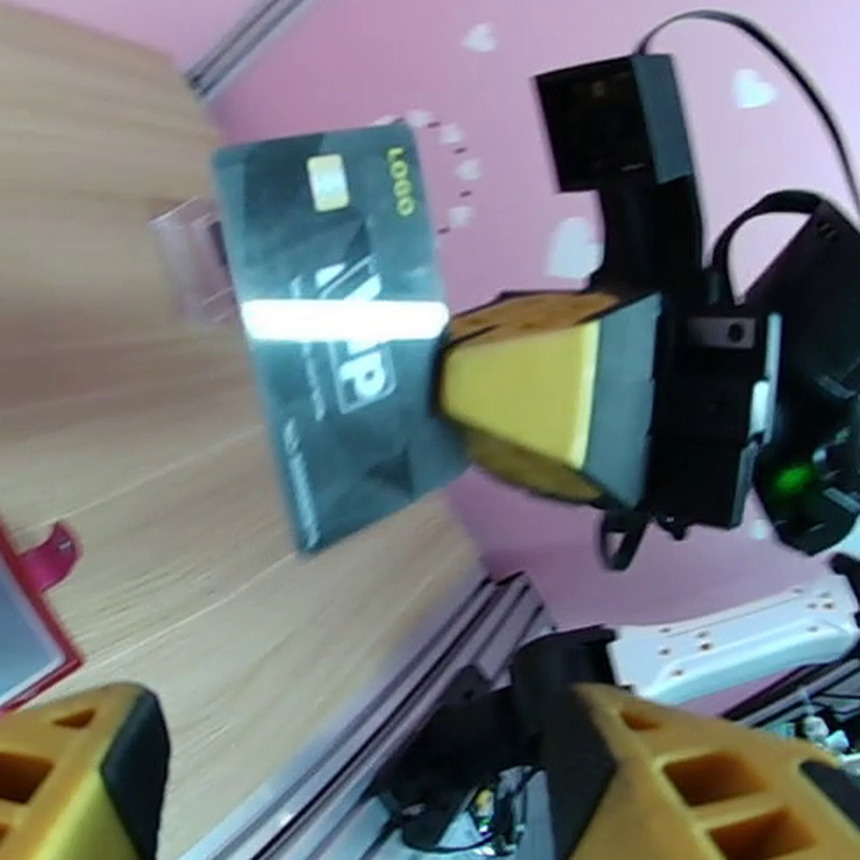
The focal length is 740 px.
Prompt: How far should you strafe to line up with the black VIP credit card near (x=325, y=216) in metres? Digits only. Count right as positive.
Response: -0.006

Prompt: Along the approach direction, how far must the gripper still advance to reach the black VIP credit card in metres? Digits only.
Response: 0.093

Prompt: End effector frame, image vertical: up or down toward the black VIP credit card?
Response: up

